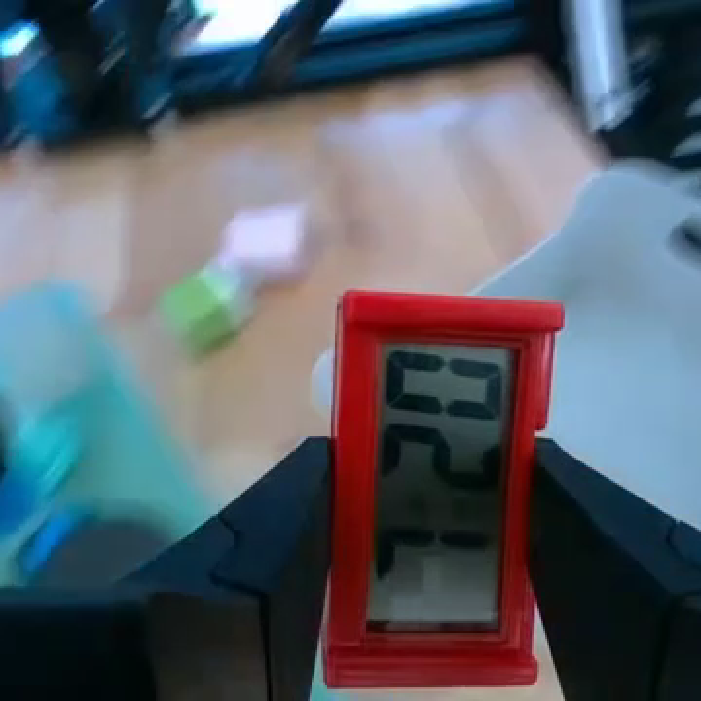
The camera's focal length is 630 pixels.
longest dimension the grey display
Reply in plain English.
Somewhere around 1.8 inches.
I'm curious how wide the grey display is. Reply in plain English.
Something like 0.8 inches.
